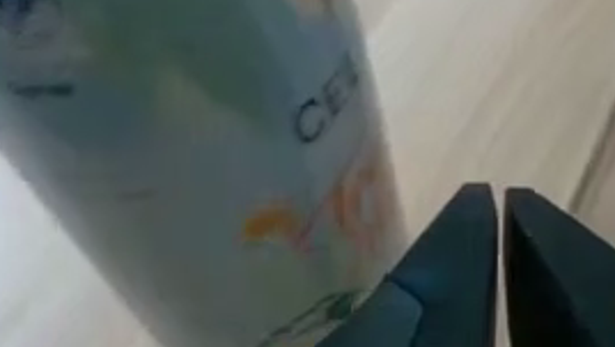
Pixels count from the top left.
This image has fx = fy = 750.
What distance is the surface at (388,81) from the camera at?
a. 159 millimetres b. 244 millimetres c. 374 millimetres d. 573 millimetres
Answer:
b.
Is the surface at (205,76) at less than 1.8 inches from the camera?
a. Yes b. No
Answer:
b.
